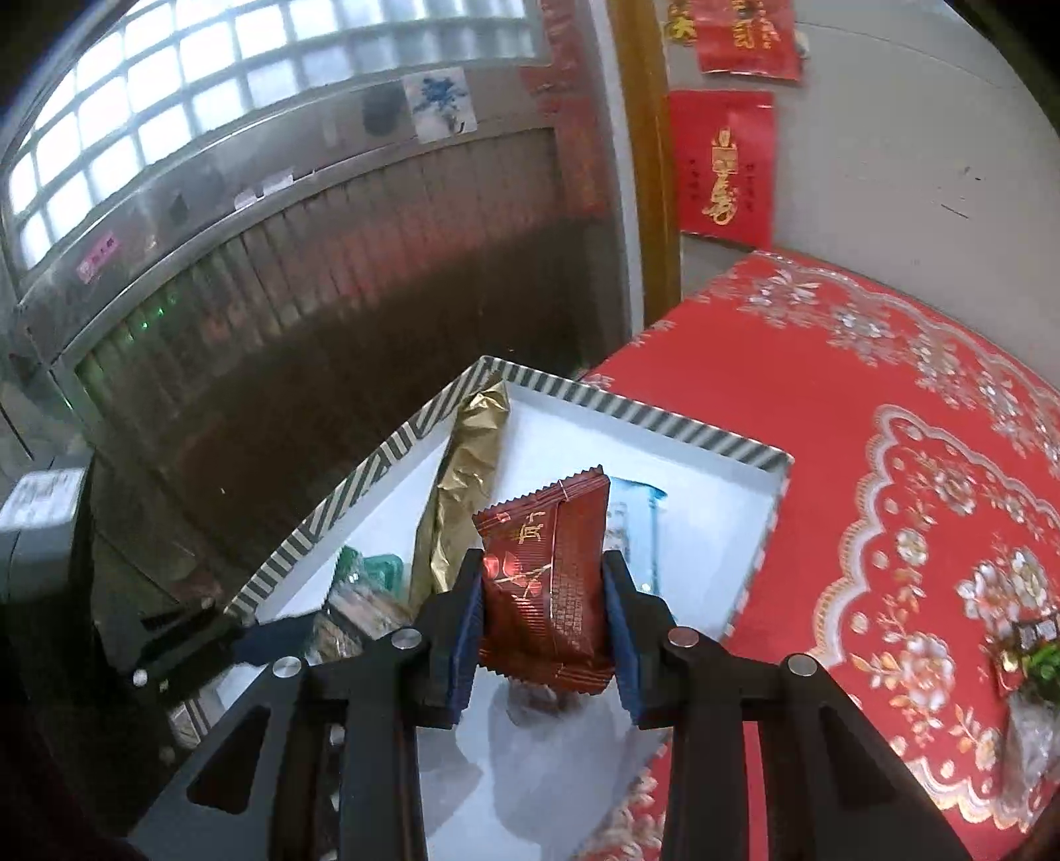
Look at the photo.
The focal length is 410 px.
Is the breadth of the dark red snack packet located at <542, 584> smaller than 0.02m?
no
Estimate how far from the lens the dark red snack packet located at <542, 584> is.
0.099m
